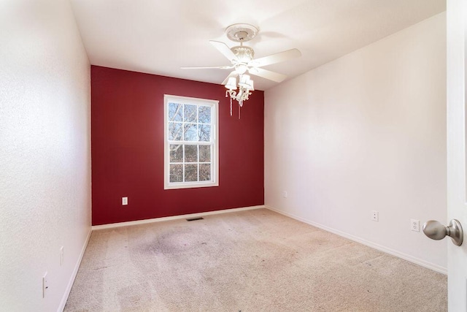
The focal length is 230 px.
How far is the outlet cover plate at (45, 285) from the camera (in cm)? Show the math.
Edges: (44, 273), (45, 296)
Actual span ≈ 13.5 cm
Span in pixels = √((45 − 44)² + (296 − 273)²) = 23 px
Distance = focal length × actual span / span in pixels = 230 × 13.5 / 23 = 135.0 cm
